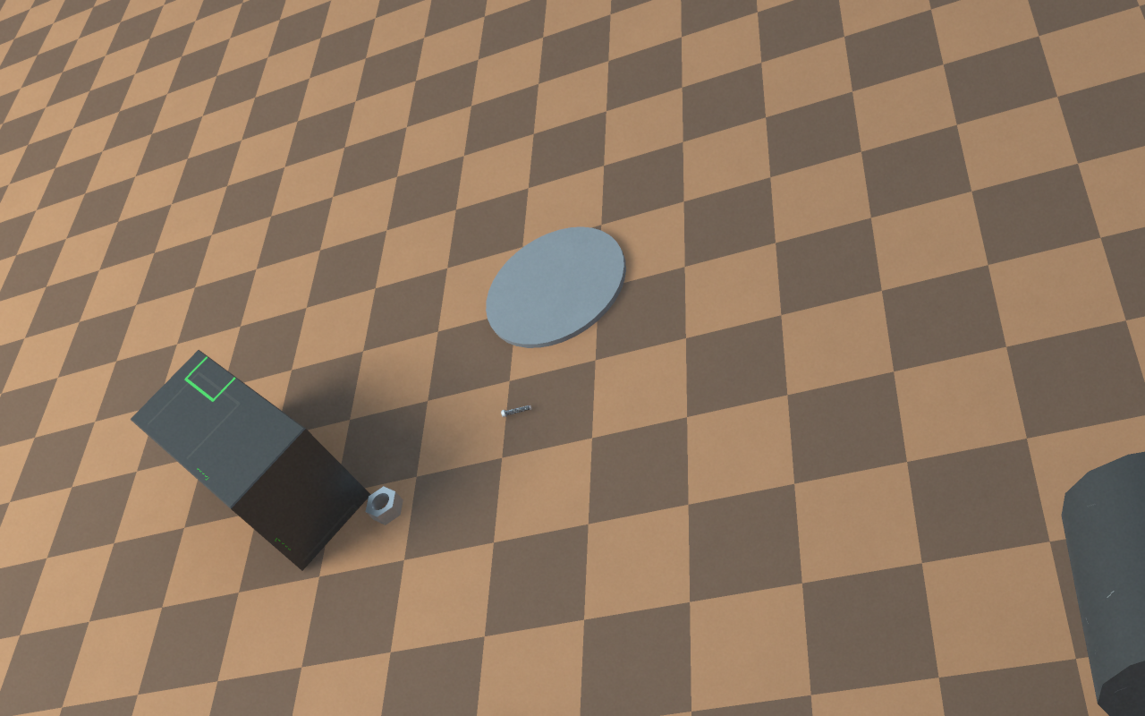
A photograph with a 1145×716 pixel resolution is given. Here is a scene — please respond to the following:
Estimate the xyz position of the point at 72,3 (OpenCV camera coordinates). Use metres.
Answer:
(-0.593, -0.420, 1.505)

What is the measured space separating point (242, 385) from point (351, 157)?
0.312 metres

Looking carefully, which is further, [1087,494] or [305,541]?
[305,541]

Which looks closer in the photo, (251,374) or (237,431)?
(237,431)

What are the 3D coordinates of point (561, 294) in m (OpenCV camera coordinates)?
(-0.007, -0.042, 0.837)

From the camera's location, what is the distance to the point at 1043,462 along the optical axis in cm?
62.5

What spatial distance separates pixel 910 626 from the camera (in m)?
0.602

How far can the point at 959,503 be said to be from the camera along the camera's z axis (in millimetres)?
630

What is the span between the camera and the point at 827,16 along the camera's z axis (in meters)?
0.905

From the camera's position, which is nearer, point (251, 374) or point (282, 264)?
point (251, 374)

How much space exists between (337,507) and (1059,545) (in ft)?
1.379

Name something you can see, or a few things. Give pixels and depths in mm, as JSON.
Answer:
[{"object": "nut", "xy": [379, 501], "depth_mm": 789}, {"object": "coaster", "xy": [555, 287], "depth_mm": 843}]

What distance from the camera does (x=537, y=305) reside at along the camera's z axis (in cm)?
84.0

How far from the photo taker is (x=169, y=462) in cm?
90.6

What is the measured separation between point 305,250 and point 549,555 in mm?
395

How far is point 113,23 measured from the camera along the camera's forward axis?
1.419 m

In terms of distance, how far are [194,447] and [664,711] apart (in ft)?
1.112

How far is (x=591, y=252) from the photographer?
0.850 m
